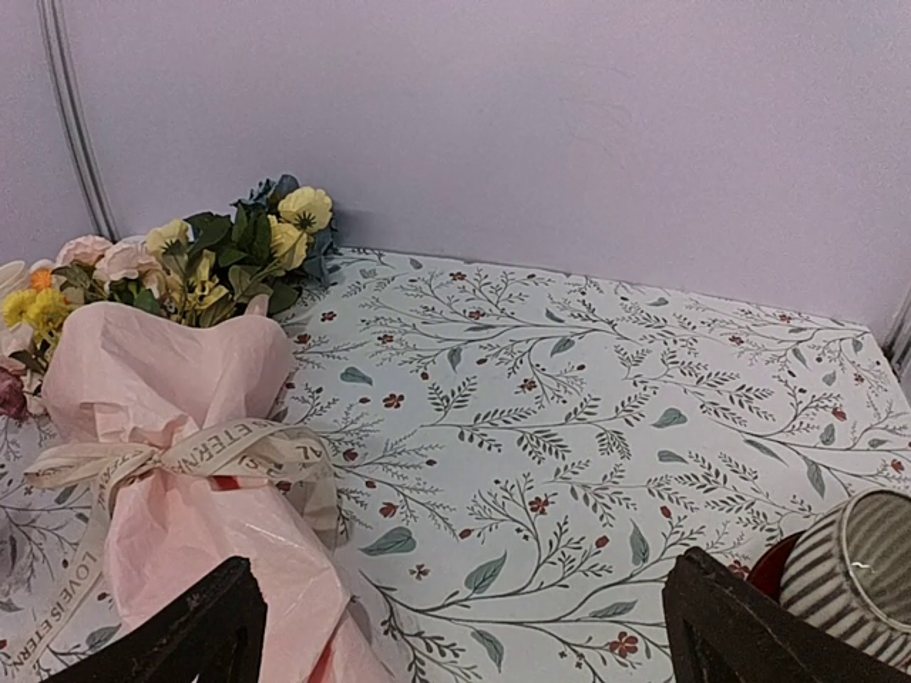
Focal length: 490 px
(1) A helper must lay a rope straight from the camera to one object. Which requires the longest rope, the cream ribbon at (261, 448) or the grey-and-white striped cup at (846, 582)?
1. the cream ribbon
2. the grey-and-white striped cup
Solution: 1
(2) After flipping this image so top swaps with bottom, is the grey-and-white striped cup at (846, 582) on the right or left?
1. left
2. right
Solution: 2
(3) If a cursor moved straight across the picture from left to right, would it pass the cream ribbon at (261, 448) before the grey-and-white striped cup at (846, 582)?
1. no
2. yes
Solution: 2
(4) Is 'go left' good advice for getting the gripper to the cream ribbon at (261, 448), judging by the camera view?
1. yes
2. no
Solution: 1
